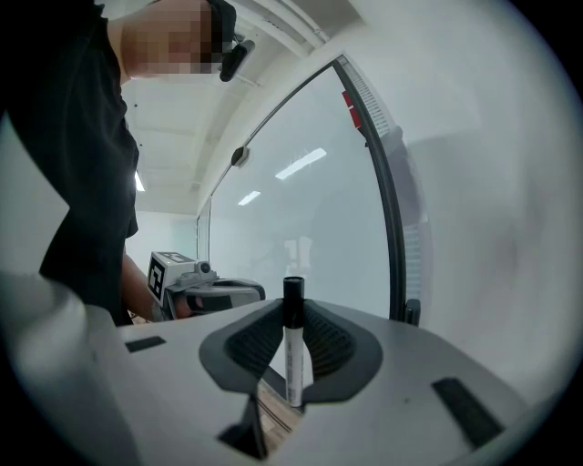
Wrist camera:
From the camera, how far is point (300, 104)? Report lengths in cm. Reply in plain English.
Answer: Relative to the camera, point (300, 104) sits at a depth of 32.4 centimeters.
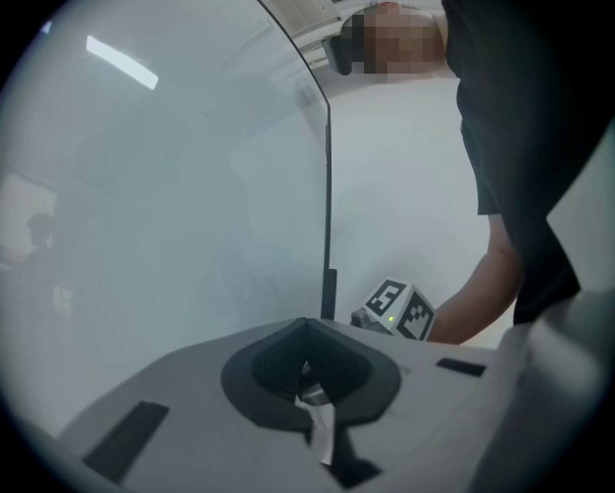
From the camera, how far is point (328, 361)? Report lengths in cm. Reply in plain English.
Answer: Relative to the camera, point (328, 361) sits at a depth of 7.9 centimeters.
